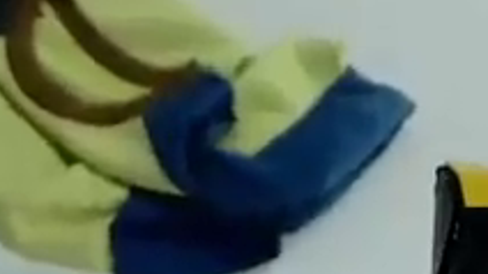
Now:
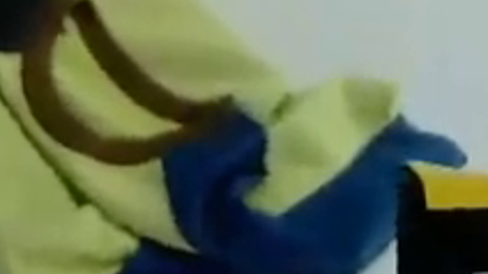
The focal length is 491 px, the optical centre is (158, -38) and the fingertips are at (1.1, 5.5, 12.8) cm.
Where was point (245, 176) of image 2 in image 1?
[217, 123]
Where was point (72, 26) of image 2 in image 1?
[49, 10]
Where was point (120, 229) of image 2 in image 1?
[110, 181]
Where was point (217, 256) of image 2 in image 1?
[201, 197]
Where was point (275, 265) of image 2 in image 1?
[253, 200]
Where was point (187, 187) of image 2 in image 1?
[169, 136]
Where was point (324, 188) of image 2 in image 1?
[289, 131]
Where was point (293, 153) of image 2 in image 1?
[257, 101]
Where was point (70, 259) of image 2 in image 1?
[66, 213]
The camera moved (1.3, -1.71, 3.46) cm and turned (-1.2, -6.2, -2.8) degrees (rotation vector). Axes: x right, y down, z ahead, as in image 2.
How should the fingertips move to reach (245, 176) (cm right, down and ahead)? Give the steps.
In image 1: (217, 123)
Lens distortion: too large to triangulate
Depth by eye ≈ 20.7 cm
Right of the camera ≈ 4.0 cm
Down from the camera ≈ 9.8 cm
From the fingertips = (right, down, depth) − fingertips = (4.0, 9.8, 20.7) − (1.1, 5.5, 12.8) = (2.9, 4.3, 7.9) cm
Would the fingertips close on that exact spot? no
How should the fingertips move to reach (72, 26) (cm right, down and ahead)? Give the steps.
In image 1: (49, 10)
Lens distortion: small
With the camera's turn undone = (49, 10) rotated by (1.2, 6.2, 2.8) degrees = (102, -5)
Shift in y = -5 − 26 = -31 px
Pixels from centre = -5 − (-38) = 33 px
Depth = (focal length × move down − pixels from centre × move ahead) / shift = (491 × (-1.71) − 33 × 3.46) / (-31) = (-839.61 − 114.18) / (-31) = -953.79 / (-31) = 30.8 cm
Right of the camera = (x − centre x) × depth / focal length = (72 − 158) × 30.8 / 491 = -5.4 cm
Down from the camera = (y − centre y) × depth / focal length = (26 − (-38)) × 30.8 / 491 = 4.0 cm
From the fingertips = (right, down, depth) − fingertips = (-5.4, 4.0, 30.8) − (1.1, 5.5, 12.8) = (-6.5, -1.5, 18.0) cm
Would the fingertips close on that exact spot? no
